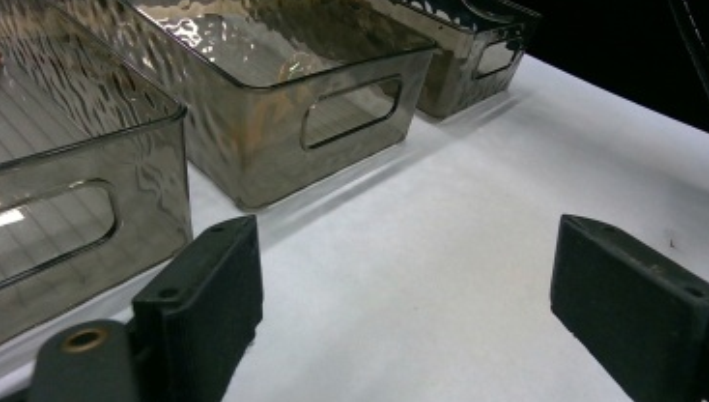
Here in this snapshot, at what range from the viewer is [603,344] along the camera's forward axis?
8.2 centimetres

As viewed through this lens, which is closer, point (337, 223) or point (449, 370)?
point (449, 370)

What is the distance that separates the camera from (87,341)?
64mm

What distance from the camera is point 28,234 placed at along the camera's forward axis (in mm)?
199

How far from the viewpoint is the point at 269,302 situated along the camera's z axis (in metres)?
0.196

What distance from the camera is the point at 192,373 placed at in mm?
67

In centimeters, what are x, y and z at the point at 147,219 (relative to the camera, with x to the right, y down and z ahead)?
(-8.6, 0.8, 17.8)

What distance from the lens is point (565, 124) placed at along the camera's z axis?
0.409 metres

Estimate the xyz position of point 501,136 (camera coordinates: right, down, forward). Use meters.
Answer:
(0.129, -0.057, 0.363)

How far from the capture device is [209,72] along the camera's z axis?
0.655 feet

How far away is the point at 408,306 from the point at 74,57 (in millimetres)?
213

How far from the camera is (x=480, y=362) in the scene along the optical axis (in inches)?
7.54

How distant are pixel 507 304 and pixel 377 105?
19.0 centimetres

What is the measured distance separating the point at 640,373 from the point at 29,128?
311 mm

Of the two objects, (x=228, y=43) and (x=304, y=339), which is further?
(x=228, y=43)

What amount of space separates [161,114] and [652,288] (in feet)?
0.595

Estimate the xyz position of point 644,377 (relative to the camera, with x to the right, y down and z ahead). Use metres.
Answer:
(0.052, 0.032, 0.072)

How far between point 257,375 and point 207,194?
0.113 metres

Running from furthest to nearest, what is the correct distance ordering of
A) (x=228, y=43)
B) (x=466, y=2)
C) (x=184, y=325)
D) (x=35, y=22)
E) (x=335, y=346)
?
(x=466, y=2) > (x=228, y=43) > (x=35, y=22) > (x=335, y=346) > (x=184, y=325)

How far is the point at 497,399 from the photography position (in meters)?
0.179

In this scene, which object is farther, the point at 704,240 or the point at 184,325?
the point at 704,240

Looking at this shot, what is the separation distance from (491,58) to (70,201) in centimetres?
32.4

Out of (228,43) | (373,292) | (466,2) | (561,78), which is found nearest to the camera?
(373,292)
